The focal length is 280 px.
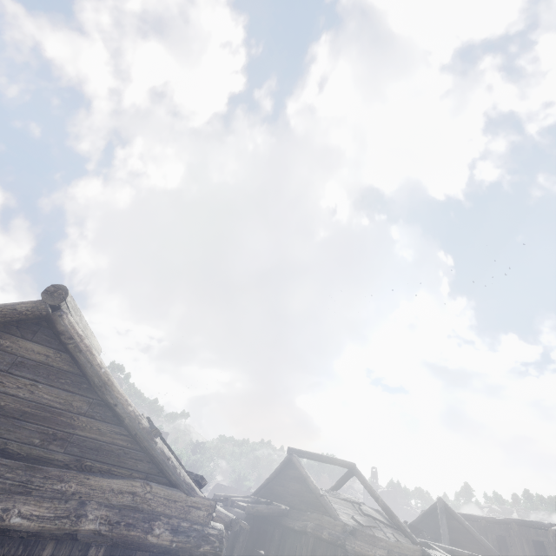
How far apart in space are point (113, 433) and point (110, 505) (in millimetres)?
1093

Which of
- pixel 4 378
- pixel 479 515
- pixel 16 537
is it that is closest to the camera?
pixel 16 537

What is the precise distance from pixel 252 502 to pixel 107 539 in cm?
1477

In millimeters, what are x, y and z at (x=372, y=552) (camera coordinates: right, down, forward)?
(4034, 11731, 11898)

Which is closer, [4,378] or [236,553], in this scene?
[4,378]

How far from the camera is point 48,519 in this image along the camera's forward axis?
13.9ft

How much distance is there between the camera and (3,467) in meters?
4.41

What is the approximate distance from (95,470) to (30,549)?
1.10m

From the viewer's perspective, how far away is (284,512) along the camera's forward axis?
15086mm

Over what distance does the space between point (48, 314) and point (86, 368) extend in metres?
1.31

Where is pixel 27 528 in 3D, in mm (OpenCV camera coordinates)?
(-3726, 3726, 4133)

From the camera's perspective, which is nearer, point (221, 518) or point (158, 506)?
point (158, 506)

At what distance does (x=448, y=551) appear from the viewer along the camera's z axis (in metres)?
15.3

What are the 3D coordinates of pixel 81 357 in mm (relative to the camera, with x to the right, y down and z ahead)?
(-3824, 1545, 5402)

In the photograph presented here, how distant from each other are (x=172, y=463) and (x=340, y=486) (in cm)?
1770

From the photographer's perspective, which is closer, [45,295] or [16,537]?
[16,537]

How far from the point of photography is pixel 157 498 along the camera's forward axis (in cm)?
511

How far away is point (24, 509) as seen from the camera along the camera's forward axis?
4.21 m

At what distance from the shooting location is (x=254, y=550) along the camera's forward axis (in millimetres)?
15109

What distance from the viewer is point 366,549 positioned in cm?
1181

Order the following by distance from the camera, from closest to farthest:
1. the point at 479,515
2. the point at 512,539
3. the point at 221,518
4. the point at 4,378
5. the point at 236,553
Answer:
the point at 4,378, the point at 221,518, the point at 236,553, the point at 512,539, the point at 479,515

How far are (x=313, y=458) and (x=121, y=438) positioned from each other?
50.1ft

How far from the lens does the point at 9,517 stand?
13.5 ft
